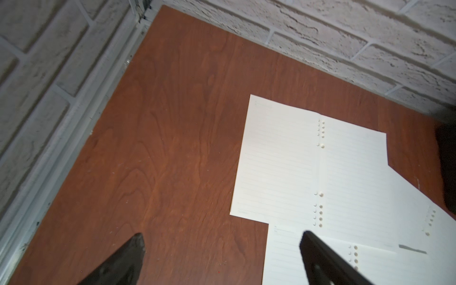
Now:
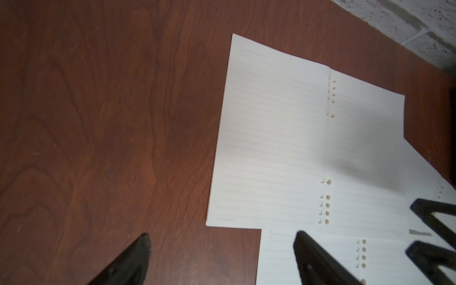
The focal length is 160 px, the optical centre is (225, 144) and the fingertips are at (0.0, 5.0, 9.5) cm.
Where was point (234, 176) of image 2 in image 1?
[249, 183]
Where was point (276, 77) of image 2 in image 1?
[279, 120]
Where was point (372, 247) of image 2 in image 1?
[364, 253]
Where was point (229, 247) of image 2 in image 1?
[245, 233]
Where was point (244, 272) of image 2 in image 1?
[255, 254]
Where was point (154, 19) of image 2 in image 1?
[204, 89]
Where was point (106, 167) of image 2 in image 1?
[173, 171]
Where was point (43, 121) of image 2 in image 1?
[145, 143]
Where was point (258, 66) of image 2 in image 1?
[267, 113]
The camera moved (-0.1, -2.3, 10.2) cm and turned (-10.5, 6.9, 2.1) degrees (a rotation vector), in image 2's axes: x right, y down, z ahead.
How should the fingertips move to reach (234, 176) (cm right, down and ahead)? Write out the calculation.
Same point in image 1: (249, 183)
Lens distortion: small
With the camera's turn undone = (249, 183) rotated by (10.5, -6.9, -2.1) degrees = (230, 152)
Disparity in y = 152 - 176 = -24 px
Pixels from centre = 152 - 144 = 8 px
Depth = (focal length · move down - pixels from centre · move ahead) / disparity = (160 · (-2.3) - 8 · 10.2) / (-24) = (-368 - 81.6) / (-24) = -449.6 / (-24) = 18.7 cm
Right of the camera ≈ 1.1 cm
Down from the camera ≈ 3.5 cm
From the fingertips = (right, down, depth) - fingertips = (1.1, 3.5, 18.7) - (0.0, 5.0, 9.5) = (1.1, -1.5, 9.2) cm
Between the fingers? no
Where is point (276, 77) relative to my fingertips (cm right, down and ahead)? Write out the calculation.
Same point in image 1: (279, 120)
Lens distortion: small
With the camera's turn undone = (279, 120) rotated by (10.5, -6.9, -2.1) degrees = (259, 88)
Disparity in x = 259 - 276 = -17 px
Pixels from centre = 259 - 225 = 34 px
Depth = (focal length · move right - pixels from centre · move ahead) / disparity = (160 · (-0.1) - 34 · 10.2) / (-17) = (-16 - 346.8) / (-17) = -362.8 / (-17) = 21.3 cm
Right of the camera ≈ 6.9 cm
Down from the camera ≈ -8.4 cm
From the fingertips = (right, down, depth) - fingertips = (6.9, -8.4, 21.3) - (0.0, 5.0, 9.5) = (6.9, -13.4, 11.8) cm
Between the fingers? no
